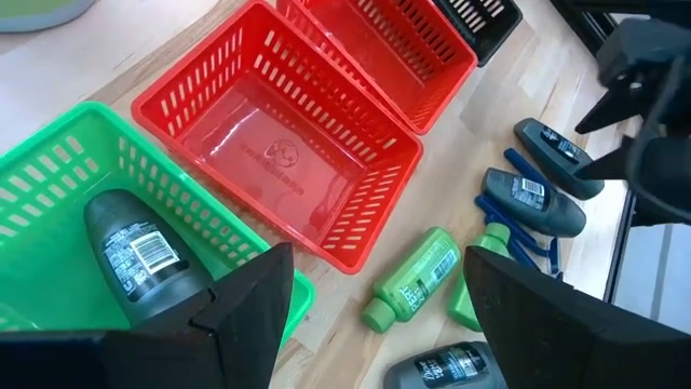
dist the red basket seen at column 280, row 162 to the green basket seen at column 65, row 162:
127 mm
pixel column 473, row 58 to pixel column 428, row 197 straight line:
126 mm
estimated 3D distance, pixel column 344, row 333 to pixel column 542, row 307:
207 mm
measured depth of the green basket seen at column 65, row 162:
173 mm
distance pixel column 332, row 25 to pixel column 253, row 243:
217 mm
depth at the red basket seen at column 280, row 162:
262 mm
